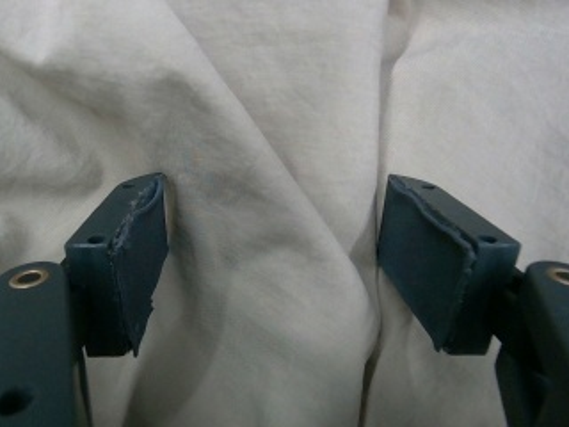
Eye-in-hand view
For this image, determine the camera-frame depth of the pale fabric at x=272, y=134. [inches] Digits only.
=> 4.4
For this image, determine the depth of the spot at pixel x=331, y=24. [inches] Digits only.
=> 4.7
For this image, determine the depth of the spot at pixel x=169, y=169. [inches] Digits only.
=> 4.2
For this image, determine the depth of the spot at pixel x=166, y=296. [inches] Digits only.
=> 4.1
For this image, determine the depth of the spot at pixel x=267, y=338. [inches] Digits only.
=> 3.8
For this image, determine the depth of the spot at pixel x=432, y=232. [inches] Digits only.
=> 3.4
